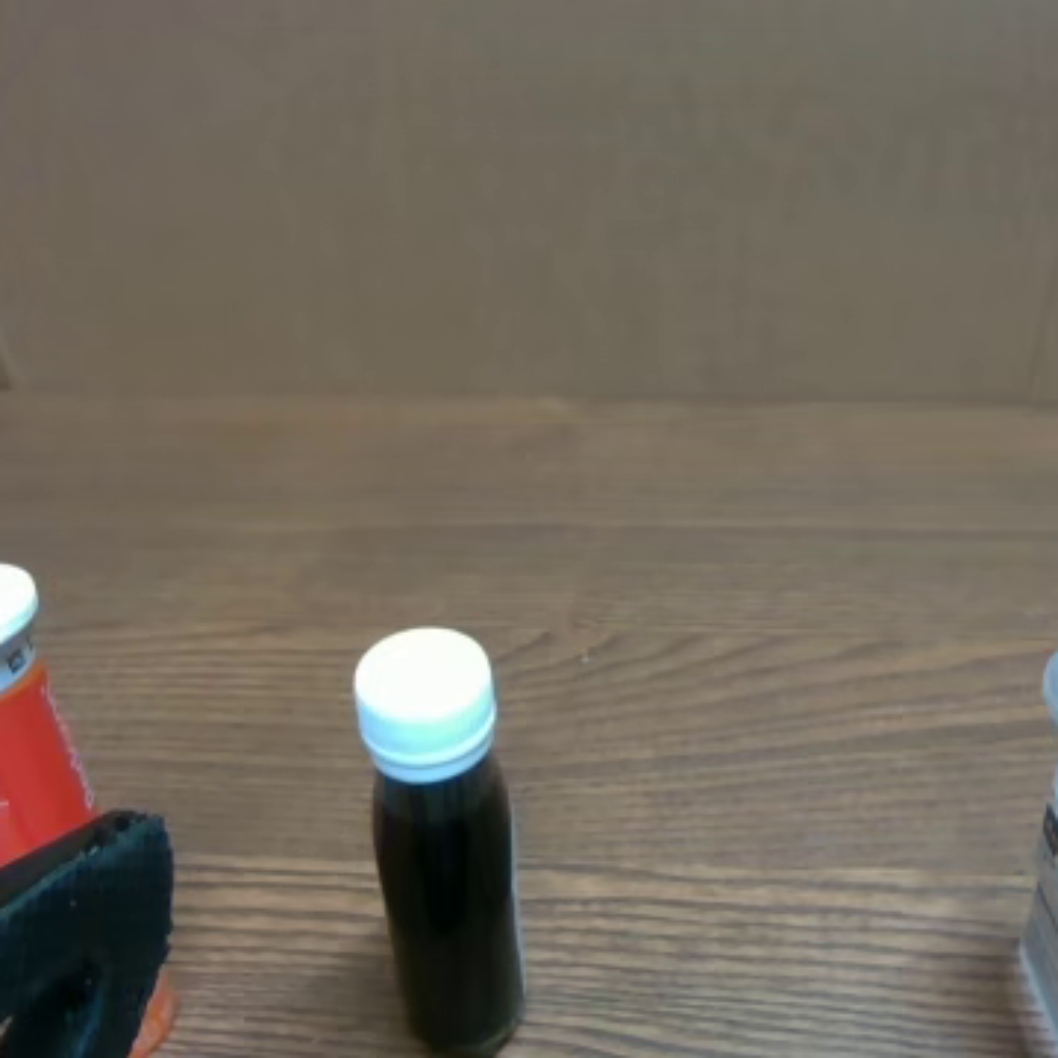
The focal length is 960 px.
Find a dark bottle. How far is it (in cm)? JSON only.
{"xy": [421, 686], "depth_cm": 20.3}
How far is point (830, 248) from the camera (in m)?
0.56
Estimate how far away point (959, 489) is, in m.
0.51
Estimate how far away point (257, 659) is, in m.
0.39
